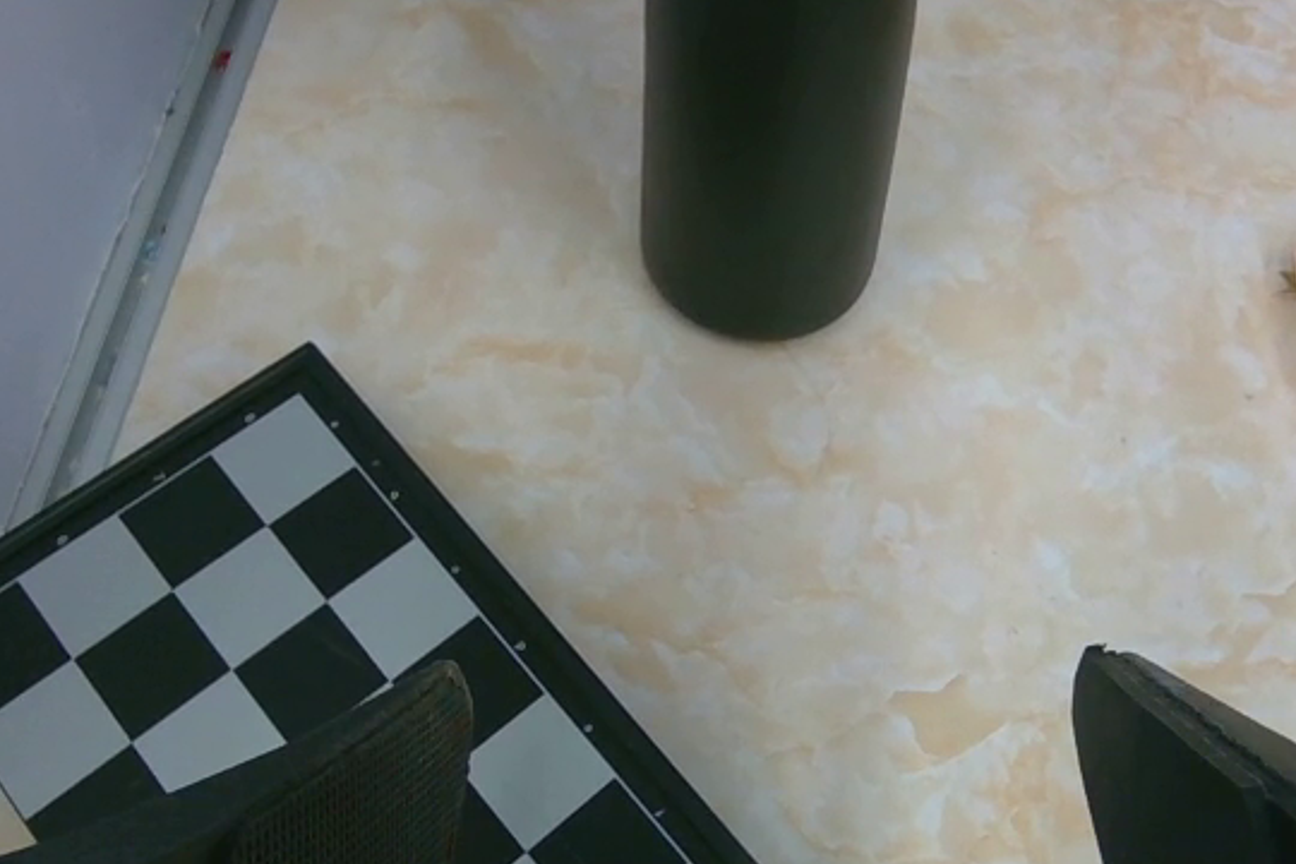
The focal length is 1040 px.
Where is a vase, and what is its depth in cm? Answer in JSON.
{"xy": [778, 42], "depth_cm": 30.2}
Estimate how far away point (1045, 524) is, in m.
0.417
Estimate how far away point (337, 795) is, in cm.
10.1
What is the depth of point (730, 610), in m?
0.392
